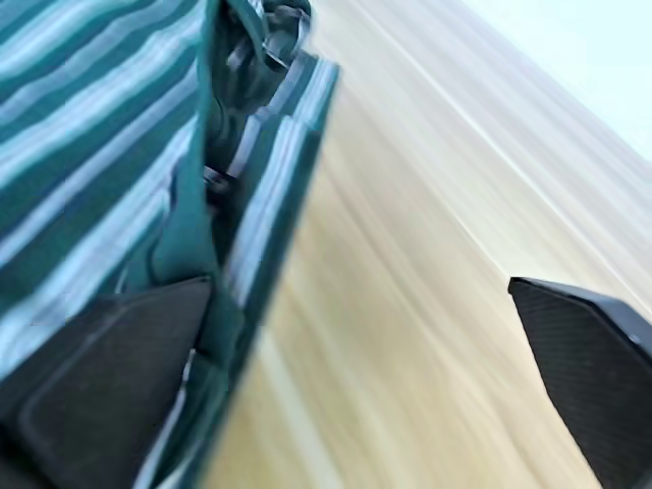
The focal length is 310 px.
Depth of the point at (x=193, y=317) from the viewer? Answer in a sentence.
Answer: Seen from the camera, the point at (x=193, y=317) lies at a depth of 8.1 centimeters.
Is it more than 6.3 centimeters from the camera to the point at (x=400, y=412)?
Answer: yes
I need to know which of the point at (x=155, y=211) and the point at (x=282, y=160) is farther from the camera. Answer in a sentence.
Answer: In this photo, of the point at (x=155, y=211) and the point at (x=282, y=160), the more distant one is the point at (x=282, y=160).
